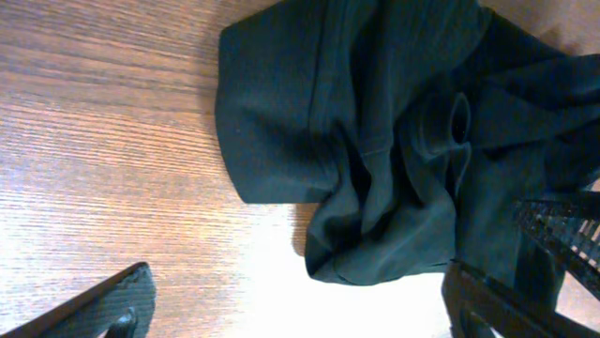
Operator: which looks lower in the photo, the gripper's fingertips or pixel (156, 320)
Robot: Pixel (156, 320).
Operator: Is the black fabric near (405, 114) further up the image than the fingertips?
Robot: Yes.
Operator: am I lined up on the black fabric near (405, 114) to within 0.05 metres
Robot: No.
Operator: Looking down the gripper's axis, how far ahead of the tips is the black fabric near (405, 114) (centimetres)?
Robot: 13.2
